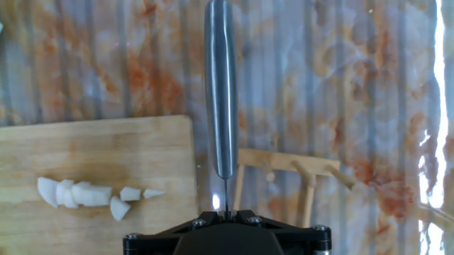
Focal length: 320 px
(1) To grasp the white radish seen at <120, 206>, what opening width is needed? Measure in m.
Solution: Best guess: 0.022 m.
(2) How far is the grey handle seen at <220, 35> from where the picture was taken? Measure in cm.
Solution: The depth is 16.1 cm.
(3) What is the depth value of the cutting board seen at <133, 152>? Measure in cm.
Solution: Close to 41.8 cm.
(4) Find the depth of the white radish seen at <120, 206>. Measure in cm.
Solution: Close to 40.8 cm.
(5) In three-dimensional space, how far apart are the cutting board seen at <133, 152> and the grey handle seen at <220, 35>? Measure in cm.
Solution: 29.4 cm or so.
